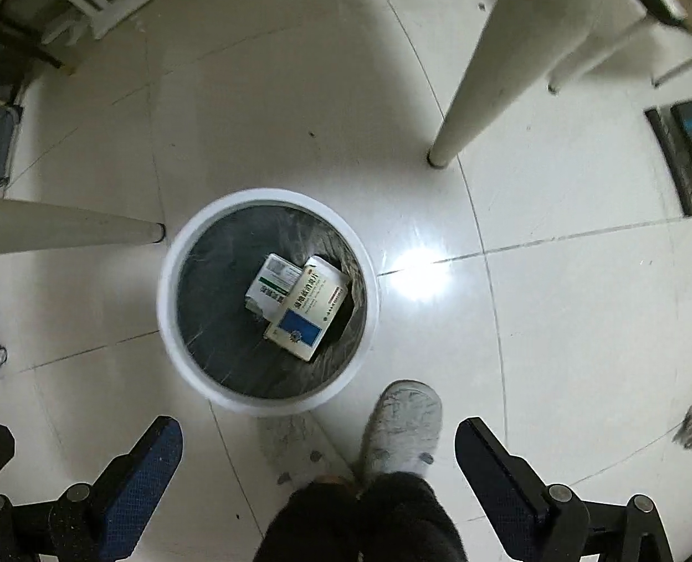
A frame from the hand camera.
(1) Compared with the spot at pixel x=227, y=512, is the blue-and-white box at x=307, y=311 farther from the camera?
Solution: No
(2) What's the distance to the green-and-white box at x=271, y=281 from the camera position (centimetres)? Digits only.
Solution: 45.2
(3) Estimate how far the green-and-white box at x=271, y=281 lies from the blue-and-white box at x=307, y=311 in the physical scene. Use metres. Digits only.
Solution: 0.066
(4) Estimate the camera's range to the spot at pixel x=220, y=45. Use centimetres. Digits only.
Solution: 56.8
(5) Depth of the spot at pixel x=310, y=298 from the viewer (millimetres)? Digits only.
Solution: 440
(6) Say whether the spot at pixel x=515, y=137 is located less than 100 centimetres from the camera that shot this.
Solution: Yes
